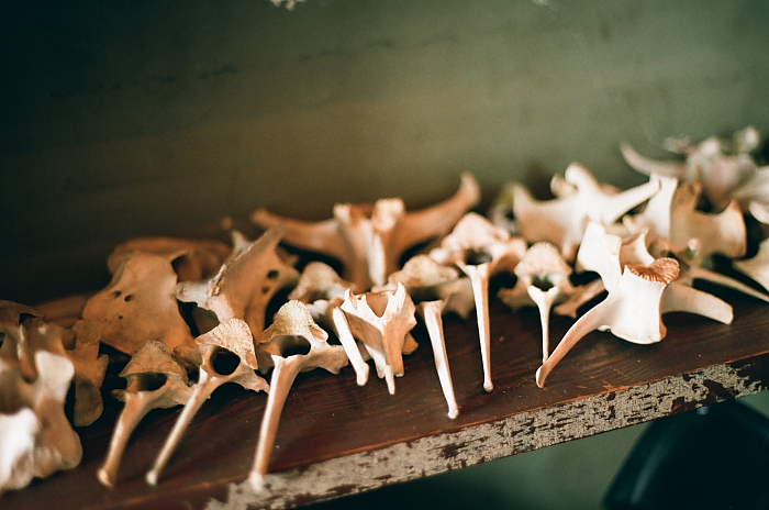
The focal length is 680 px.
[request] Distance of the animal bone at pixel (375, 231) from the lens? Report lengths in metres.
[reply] I'd estimate 0.553m.
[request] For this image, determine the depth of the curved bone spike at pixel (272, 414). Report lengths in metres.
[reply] 0.437m.
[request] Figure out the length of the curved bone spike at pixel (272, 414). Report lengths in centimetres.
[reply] Probably 9.0cm.
